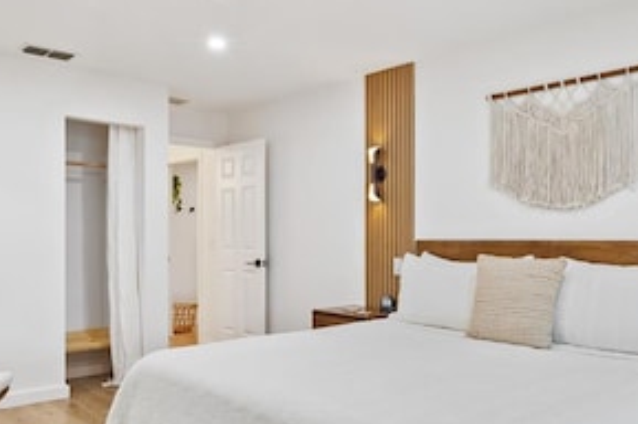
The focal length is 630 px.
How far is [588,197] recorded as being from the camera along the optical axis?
12.0 ft

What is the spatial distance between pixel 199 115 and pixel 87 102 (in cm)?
158

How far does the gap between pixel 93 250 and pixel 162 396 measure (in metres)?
3.56

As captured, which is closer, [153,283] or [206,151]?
[153,283]

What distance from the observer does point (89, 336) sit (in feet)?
18.8

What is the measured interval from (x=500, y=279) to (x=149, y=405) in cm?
192

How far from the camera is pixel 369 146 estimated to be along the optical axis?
514cm

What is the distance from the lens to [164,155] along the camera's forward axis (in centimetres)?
560

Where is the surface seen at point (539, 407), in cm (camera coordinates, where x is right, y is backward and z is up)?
(74, -205, -65)

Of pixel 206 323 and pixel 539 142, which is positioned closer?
pixel 539 142

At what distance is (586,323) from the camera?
310cm

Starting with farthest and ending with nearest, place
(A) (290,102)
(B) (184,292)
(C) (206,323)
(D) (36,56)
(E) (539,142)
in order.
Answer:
1. (B) (184,292)
2. (C) (206,323)
3. (A) (290,102)
4. (D) (36,56)
5. (E) (539,142)

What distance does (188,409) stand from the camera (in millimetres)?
2535

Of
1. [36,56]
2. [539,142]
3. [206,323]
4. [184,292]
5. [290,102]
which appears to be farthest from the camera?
[184,292]

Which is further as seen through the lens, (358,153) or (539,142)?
(358,153)

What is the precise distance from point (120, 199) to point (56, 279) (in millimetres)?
866

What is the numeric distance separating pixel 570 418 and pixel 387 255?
10.1ft

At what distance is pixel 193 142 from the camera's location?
258 inches

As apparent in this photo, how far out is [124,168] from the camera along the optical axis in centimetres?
550

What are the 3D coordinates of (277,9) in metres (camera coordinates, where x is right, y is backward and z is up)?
(-0.24, -3.78, 1.19)

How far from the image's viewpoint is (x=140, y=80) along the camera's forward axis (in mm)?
5475

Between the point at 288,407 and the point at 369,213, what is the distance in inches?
121

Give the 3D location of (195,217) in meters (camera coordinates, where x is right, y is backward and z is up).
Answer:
(-1.62, -8.46, -0.08)
